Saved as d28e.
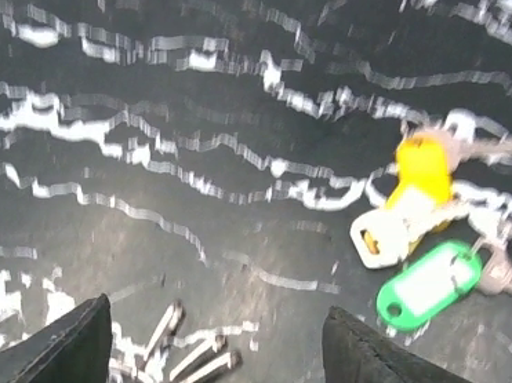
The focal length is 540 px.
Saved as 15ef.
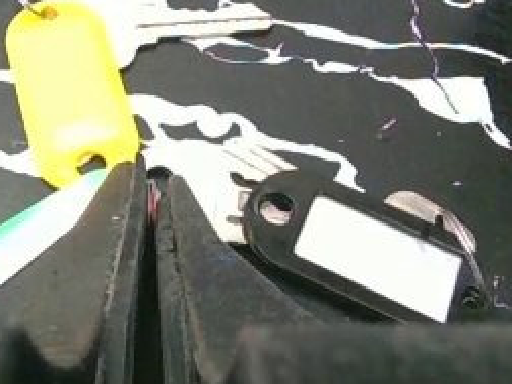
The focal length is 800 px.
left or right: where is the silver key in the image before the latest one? right
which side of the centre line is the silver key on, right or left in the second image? left
